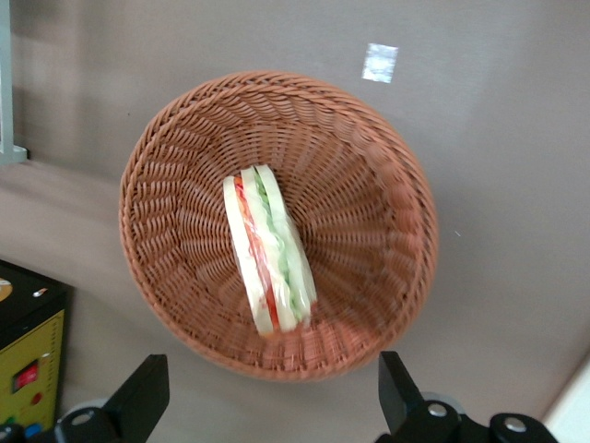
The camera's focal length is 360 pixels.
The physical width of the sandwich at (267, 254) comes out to 56 millimeters.
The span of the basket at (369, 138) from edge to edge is 290 millimeters.
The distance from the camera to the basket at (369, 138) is 293 millimeters.
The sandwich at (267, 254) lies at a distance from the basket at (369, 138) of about 125 millimeters.
